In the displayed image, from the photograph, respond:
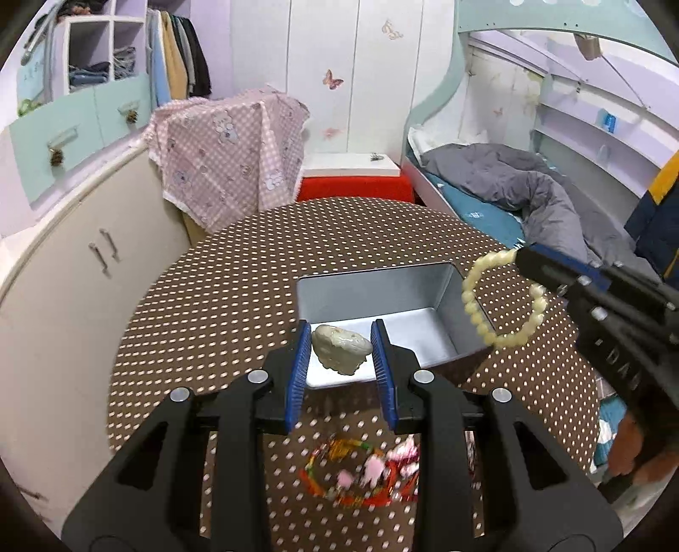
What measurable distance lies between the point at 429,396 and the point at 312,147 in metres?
1.697

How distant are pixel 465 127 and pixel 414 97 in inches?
17.16

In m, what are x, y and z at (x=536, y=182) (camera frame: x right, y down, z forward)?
(0.832, -0.340, 0.848)

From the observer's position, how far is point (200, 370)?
0.202 m

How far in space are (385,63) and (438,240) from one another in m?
1.459

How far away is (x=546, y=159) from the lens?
4.888 feet

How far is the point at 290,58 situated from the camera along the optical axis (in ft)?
3.809

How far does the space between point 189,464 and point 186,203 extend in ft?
3.676

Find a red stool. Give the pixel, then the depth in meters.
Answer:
(352, 182), 1.390 meters

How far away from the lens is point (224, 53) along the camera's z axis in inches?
39.70

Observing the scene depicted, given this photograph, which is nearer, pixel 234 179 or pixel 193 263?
pixel 193 263

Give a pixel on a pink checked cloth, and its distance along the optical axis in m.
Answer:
[229,161], 0.862 m

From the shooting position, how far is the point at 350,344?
114 millimetres

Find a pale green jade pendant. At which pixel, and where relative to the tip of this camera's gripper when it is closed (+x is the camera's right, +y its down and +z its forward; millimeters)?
(341, 348), offset (1, 4, -17)

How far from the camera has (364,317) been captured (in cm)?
25.6

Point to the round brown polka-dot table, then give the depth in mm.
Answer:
(238, 297), 274 mm

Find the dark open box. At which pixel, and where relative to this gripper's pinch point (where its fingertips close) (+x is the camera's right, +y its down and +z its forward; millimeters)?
(382, 292), offset (38, -8, 104)

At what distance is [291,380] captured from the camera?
0.252 feet

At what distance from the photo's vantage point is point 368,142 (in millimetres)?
1578

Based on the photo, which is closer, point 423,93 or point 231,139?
point 231,139

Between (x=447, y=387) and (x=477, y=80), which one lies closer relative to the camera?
(x=447, y=387)

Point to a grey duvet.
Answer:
(517,187)

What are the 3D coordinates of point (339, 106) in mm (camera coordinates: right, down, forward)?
(-5, -956, 1406)
